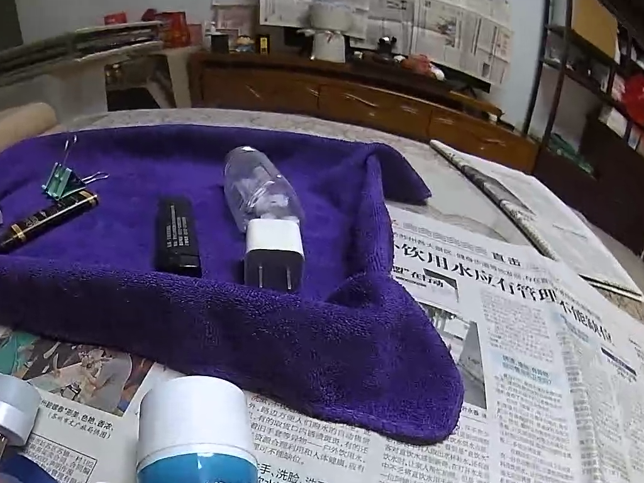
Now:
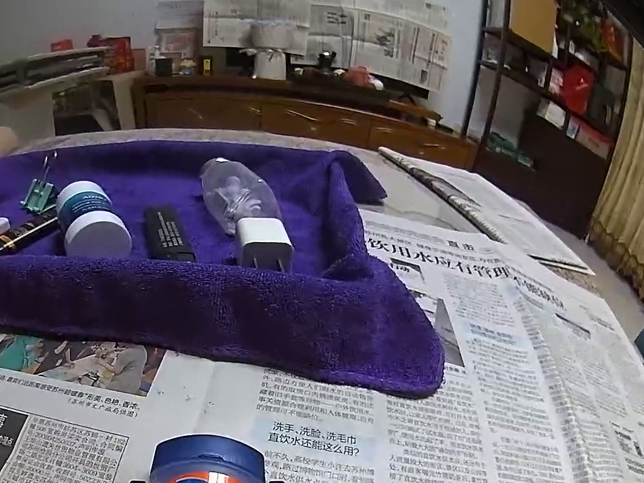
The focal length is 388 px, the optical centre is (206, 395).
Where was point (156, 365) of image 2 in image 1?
[139, 380]
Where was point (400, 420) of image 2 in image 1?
[396, 470]
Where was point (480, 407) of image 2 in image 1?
[495, 461]
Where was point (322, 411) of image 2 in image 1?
[307, 453]
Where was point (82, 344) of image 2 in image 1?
[71, 350]
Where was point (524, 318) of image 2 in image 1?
[565, 353]
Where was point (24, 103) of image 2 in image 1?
[74, 75]
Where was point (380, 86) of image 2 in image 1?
[441, 76]
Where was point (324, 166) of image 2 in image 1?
[360, 160]
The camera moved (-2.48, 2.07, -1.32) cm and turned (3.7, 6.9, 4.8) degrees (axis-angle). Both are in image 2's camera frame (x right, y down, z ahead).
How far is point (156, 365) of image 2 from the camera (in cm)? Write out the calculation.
In image 1: (139, 380)
Lens distortion: small
With the camera's turn undone = (139, 380) rotated by (-3.7, -6.9, -4.8) degrees = (90, 413)
Parallax in x = 90 − 156 = -66 px
Pixels from centre = 90 − 206 = -116 px
Depth = (focal length × move right − pixels from centre × move ahead) ÷ parallax = (388 × (-2.48) − (-116) × (-1.32)) ÷ (-66) = (-962.24 − 153.12) ÷ (-66) = -1115.36 ÷ (-66) = 16.9 cm
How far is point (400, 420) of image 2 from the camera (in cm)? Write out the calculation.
In image 1: (396, 470)
Lens distortion: too large to triangulate
Depth ≈ 14.9 cm
